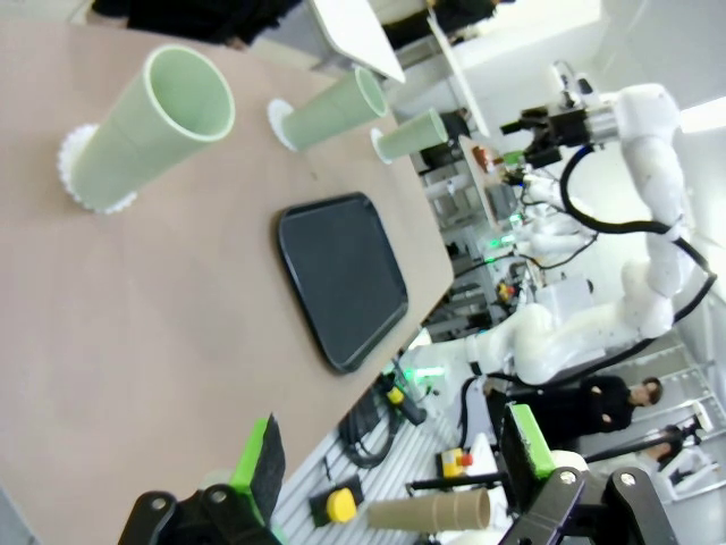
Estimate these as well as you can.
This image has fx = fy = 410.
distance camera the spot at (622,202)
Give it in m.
4.16 meters.
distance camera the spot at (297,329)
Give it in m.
0.55 meters.
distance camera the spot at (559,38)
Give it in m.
3.16 meters.
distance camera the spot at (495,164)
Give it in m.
2.64 meters.
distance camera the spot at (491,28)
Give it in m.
3.32 meters.
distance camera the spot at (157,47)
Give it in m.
0.44 meters.
